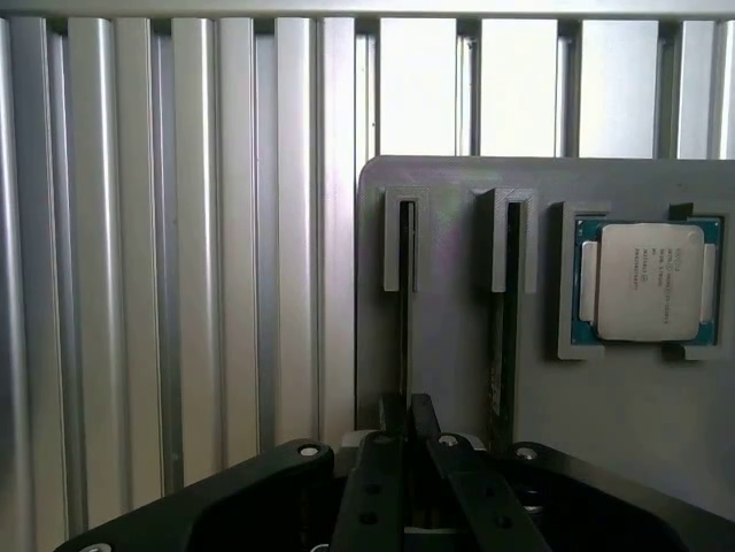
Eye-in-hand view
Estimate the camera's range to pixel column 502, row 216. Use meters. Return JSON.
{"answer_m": 0.151}

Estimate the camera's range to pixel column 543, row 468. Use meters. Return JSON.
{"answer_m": 0.096}

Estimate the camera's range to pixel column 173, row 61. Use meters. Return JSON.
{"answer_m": 0.177}

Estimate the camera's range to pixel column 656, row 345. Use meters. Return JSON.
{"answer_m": 0.176}

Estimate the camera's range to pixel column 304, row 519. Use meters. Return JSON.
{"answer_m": 0.100}

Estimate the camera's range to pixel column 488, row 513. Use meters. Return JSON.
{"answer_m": 0.077}

